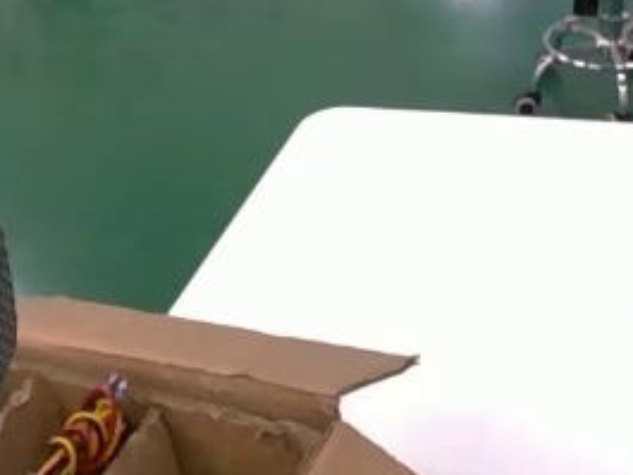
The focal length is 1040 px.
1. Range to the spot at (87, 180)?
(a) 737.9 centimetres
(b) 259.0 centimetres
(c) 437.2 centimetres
b
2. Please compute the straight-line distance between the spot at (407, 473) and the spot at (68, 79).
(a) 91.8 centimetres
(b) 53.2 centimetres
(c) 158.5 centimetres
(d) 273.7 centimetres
d
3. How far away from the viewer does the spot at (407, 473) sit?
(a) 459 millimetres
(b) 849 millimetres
a
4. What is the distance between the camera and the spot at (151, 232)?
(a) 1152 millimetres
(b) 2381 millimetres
b
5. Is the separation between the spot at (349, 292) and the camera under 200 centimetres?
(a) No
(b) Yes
b
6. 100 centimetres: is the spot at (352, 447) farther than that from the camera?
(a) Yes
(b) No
b
